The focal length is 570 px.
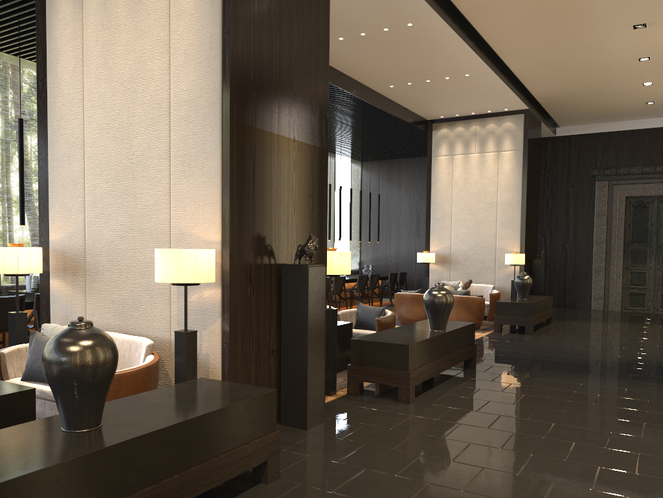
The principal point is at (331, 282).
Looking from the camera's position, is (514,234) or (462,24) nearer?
(462,24)

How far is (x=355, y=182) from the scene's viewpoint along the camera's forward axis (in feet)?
54.9

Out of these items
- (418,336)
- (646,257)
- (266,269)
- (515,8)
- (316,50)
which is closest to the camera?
(266,269)

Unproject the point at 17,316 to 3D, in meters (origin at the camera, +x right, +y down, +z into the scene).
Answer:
(-2.51, 0.26, 4.59)

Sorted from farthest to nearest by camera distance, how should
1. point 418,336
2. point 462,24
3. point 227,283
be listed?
point 462,24, point 418,336, point 227,283

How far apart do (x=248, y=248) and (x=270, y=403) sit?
47.9 inches

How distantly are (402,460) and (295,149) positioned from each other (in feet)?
7.91

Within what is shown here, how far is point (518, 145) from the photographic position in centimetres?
1148

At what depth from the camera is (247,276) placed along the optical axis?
4.00 meters

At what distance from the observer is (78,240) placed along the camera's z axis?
4.66 m

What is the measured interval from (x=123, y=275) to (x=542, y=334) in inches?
283

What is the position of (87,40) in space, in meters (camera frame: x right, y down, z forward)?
(-1.92, -1.91, 4.51)

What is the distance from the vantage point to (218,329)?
393 cm

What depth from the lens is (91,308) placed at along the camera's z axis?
4612 mm

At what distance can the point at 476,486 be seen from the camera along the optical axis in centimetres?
322

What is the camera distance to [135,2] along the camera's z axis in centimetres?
421

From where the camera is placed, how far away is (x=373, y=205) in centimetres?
1651

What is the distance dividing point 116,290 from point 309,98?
84.3 inches

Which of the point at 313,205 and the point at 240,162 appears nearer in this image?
the point at 240,162

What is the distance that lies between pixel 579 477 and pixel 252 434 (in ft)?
6.33

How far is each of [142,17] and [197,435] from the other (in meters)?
3.12

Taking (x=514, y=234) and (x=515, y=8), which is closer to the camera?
(x=515, y=8)

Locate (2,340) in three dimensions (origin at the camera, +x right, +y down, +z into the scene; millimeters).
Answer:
(-3634, 636, 6327)
